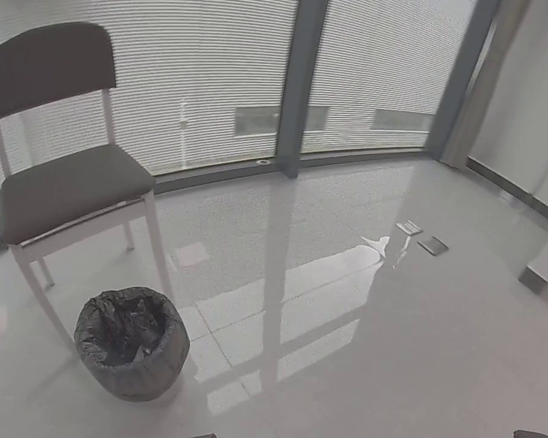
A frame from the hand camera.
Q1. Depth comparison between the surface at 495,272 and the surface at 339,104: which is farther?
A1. surface at 339,104

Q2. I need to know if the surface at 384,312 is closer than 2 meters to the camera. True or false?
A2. true

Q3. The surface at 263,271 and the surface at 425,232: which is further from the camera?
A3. surface at 425,232

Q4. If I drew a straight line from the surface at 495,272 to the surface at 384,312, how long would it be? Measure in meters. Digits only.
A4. 0.74

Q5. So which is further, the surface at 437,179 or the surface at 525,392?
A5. surface at 437,179

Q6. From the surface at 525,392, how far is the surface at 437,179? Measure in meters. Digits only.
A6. 1.71

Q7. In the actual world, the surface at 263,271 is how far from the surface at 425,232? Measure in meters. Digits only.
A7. 0.90

